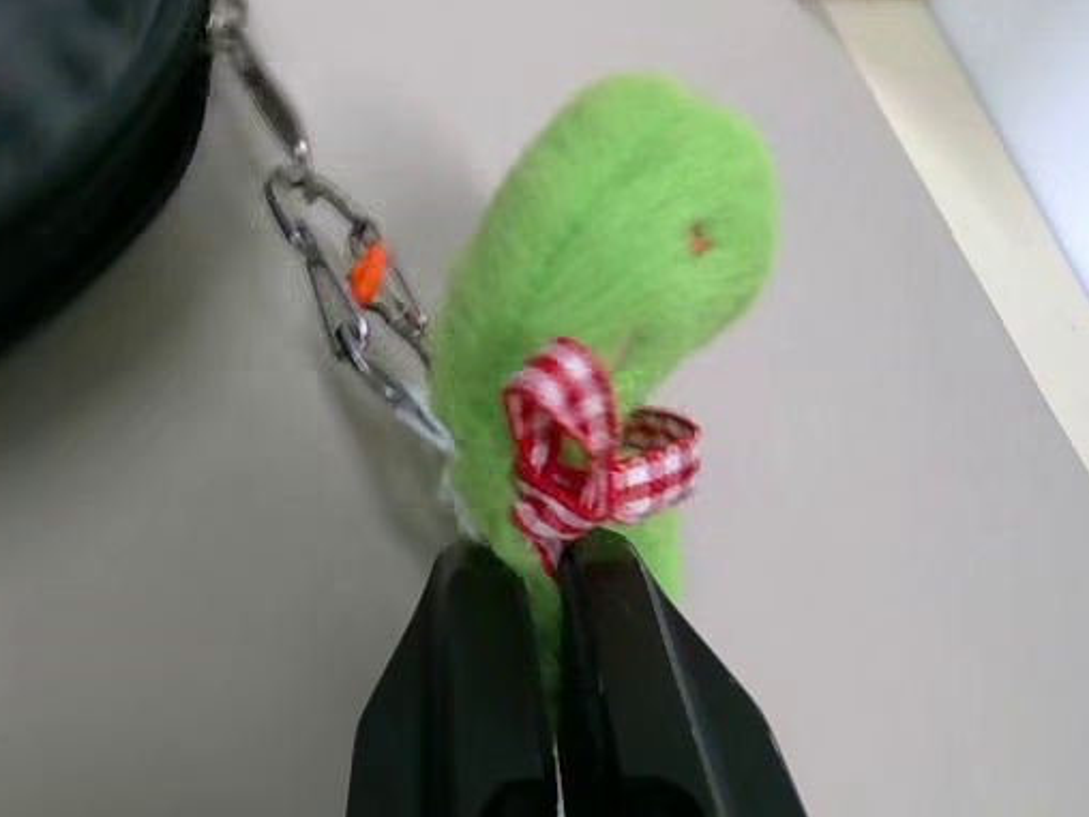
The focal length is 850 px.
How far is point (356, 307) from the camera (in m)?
0.122
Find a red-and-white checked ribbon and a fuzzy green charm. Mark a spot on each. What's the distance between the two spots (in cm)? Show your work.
Red-and-white checked ribbon: pixel (590, 468), depth ~ 7.8 cm
Fuzzy green charm: pixel (622, 239), depth ~ 8.8 cm
Offset across the image ~ 2.5 cm
Depth offset = 8.8 - 7.8 = 1.0 cm
Total distance = sqrt(offset across the image**2 + depth offset**2) = sqrt(2.5**2 + 1.0**2) = 2.7 cm
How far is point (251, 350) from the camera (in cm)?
11.5
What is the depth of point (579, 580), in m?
0.075
